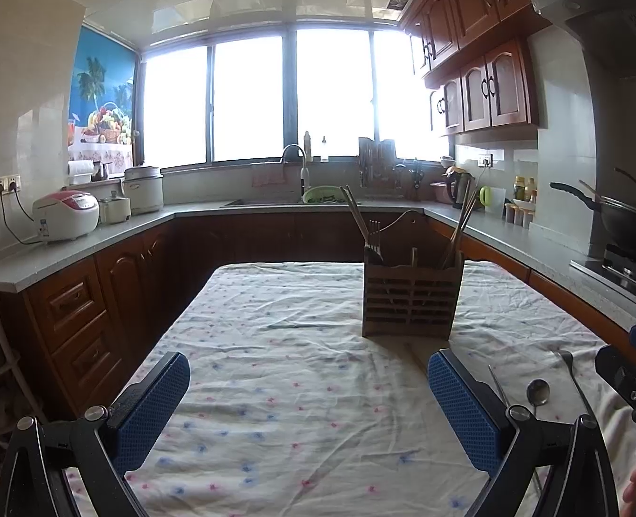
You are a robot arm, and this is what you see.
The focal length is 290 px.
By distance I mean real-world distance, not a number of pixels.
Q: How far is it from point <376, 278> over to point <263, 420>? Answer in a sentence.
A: I'd say 238 millimeters.
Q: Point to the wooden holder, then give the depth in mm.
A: <412, 301>, 403 millimeters
